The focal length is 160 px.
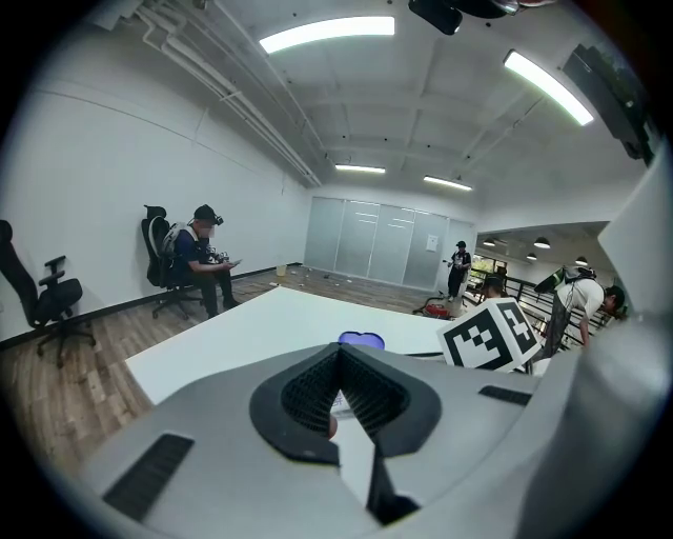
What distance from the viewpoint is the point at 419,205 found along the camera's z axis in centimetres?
406.0

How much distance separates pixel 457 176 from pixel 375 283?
12.715 feet

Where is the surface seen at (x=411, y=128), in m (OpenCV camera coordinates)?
(1.513, -2.805, 2.404)

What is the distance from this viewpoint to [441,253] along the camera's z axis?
13.293ft

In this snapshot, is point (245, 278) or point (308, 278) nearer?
point (245, 278)

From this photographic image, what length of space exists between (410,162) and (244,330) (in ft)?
16.192

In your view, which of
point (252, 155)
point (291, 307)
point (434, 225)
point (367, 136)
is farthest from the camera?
point (434, 225)

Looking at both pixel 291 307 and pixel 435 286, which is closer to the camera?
pixel 291 307

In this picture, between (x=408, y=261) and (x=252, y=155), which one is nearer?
(x=252, y=155)

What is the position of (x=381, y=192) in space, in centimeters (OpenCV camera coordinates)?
(129.6, -220.8, 425.5)

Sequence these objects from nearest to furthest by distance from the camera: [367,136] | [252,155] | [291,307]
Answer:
[291,307] < [252,155] < [367,136]

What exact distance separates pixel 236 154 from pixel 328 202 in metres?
2.943

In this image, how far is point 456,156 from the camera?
274.4 cm

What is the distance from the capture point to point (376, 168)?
3131 millimetres

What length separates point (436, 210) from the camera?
3.955 meters

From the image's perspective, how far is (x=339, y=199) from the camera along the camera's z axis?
4529 millimetres

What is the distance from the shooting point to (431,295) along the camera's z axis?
151.83 inches

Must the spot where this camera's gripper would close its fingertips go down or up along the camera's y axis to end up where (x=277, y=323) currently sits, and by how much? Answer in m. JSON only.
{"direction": "down", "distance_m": 0.094}

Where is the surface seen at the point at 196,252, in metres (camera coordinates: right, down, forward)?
(-1.255, -0.144, 1.147)

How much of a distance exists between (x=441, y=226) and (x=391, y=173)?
2.115m

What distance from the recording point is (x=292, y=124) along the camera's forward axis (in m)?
2.470

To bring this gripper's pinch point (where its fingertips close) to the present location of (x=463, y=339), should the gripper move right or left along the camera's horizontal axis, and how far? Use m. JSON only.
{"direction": "right", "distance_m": 0.119}

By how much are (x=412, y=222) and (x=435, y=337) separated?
4421 millimetres

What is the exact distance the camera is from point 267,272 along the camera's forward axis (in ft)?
11.369

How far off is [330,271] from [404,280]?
7.183 feet

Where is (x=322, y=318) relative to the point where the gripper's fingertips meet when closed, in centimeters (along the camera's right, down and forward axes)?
(-5.1, 9.9, 35.9)

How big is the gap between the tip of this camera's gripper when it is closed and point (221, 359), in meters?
0.271
